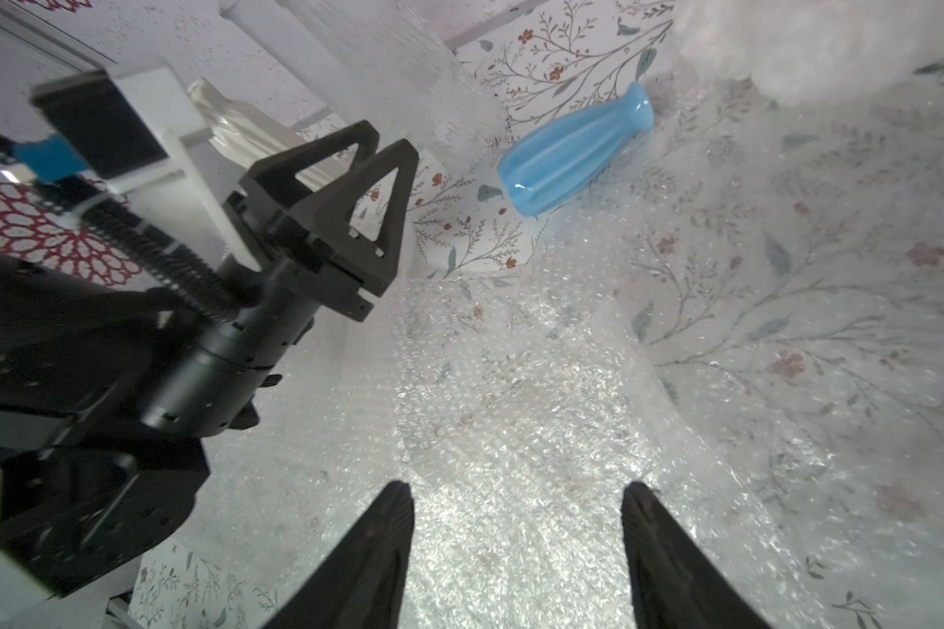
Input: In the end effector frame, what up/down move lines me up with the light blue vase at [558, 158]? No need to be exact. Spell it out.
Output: Up by five centimetres.
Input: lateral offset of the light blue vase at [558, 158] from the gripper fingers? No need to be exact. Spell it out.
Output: Right by three centimetres.
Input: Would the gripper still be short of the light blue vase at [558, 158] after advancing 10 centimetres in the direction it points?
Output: Yes.
